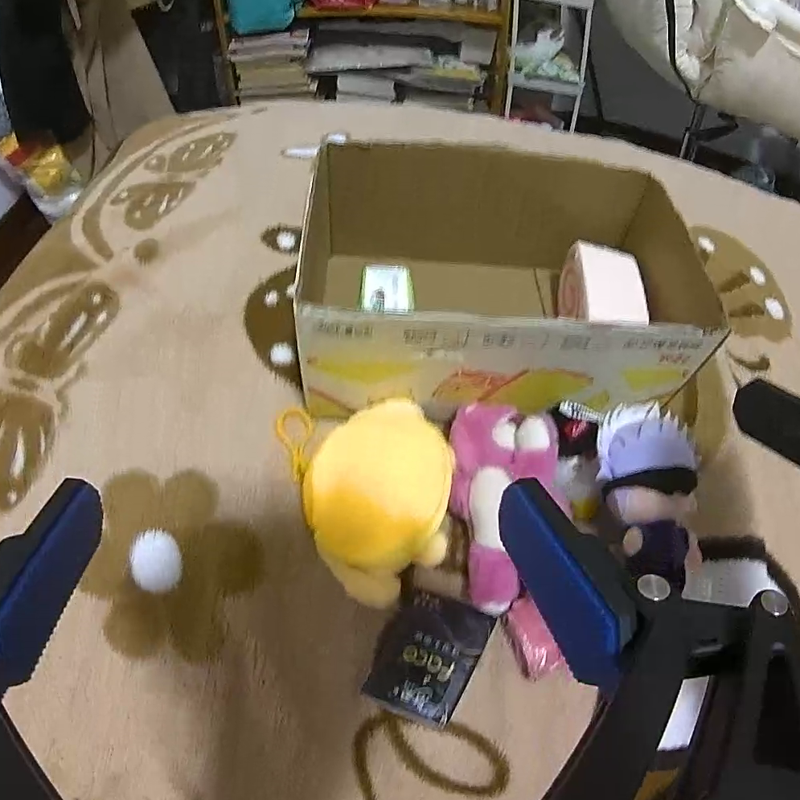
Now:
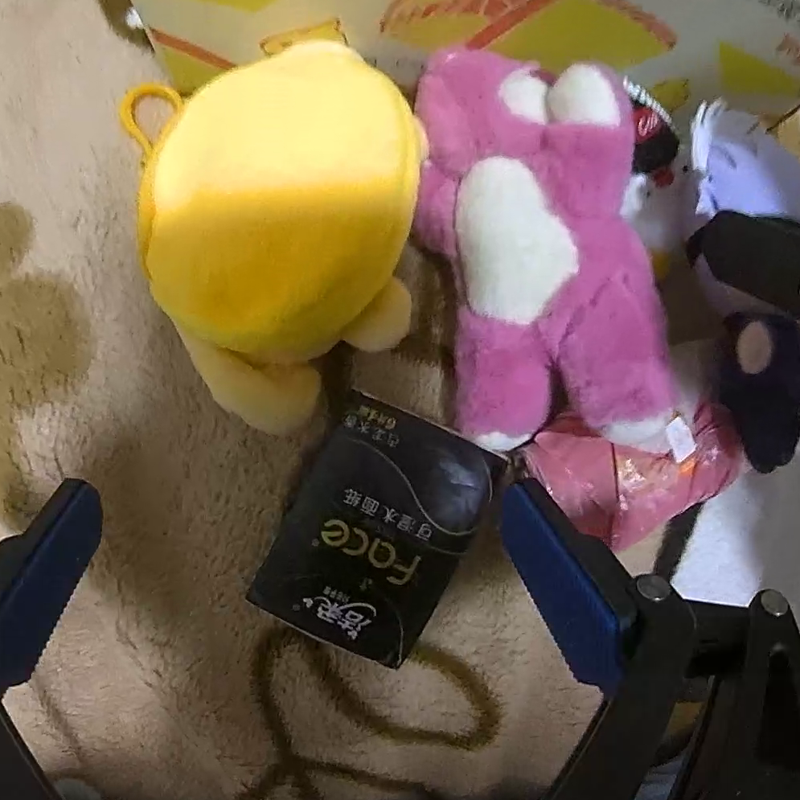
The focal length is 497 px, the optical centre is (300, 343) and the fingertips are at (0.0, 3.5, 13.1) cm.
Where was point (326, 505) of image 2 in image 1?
[404, 640]
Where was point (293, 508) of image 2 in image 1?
[385, 645]
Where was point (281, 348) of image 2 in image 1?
[384, 564]
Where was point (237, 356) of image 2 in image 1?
[359, 570]
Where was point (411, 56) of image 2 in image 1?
[448, 406]
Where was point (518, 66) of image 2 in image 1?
[503, 414]
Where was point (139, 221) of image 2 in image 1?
[302, 498]
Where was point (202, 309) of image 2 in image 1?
[340, 546]
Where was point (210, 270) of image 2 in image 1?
[348, 527]
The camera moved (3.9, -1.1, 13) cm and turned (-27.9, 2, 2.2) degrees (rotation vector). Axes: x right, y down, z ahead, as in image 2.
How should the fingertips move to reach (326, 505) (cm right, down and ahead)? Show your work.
Same point in image 1: (404, 640)
Lens distortion: too large to triangulate
Depth by eye: about 11.8 cm
Right of the camera: about 0.6 cm
Down from the camera: about 4.0 cm
From the fingertips = (right, down, depth) - fingertips = (0.6, 4.0, 11.8) - (0.0, 3.5, 13.1) = (0.6, 0.5, -1.3) cm
Would closing now pinch that exact spot? yes
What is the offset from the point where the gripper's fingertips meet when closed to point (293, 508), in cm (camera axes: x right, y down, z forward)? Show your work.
Same point in image 1: (385, 645)
Lens distortion: too large to triangulate
Depth by eye: about 12.1 cm
Right of the camera: about -0.2 cm
Down from the camera: about 4.2 cm
From the fingertips = (right, down, depth) - fingertips = (-0.2, 4.2, 12.1) - (0.0, 3.5, 13.1) = (-0.2, 0.7, -1.0) cm
Would closing now pinch that exact spot? yes
